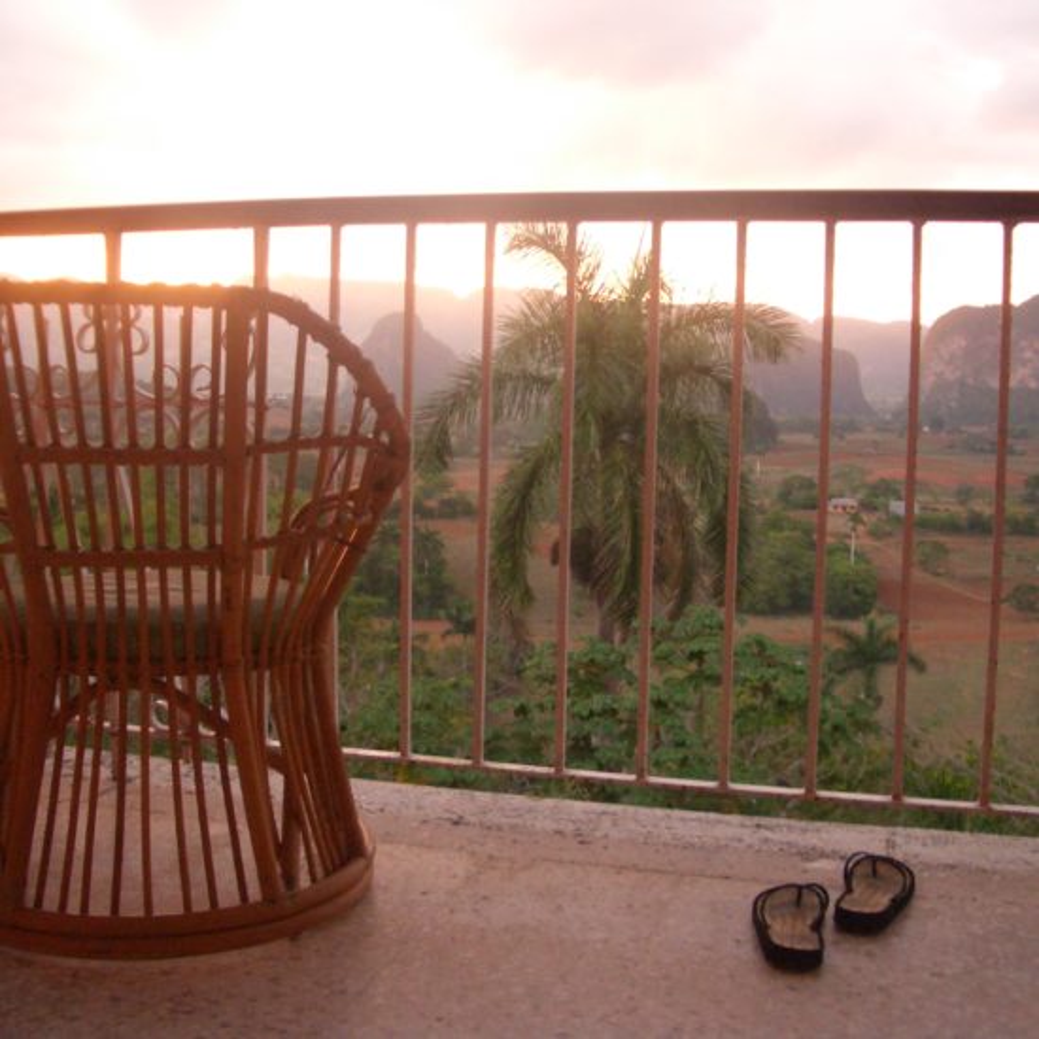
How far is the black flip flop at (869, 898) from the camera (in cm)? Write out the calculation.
Endpoints: (872, 852), (872, 936)
Real size ≈ 13.3 cm
Size in pixels = 936 − 852 = 84 px
Focal length ≈ 1260 px
Depth = focal length × real size ÷ size in pixels = 1260 × 13.3 ÷ 84 = 199.5 cm
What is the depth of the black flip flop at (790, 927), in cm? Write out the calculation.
Endpoints: (791, 882), (791, 973)
Real size ≈ 13.5 cm
Size in pixels = 973 − 882 = 91 px
Depth = focal length × real size ÷ size in pixels = 1260 × 13.5 ÷ 91 = 186.9 cm
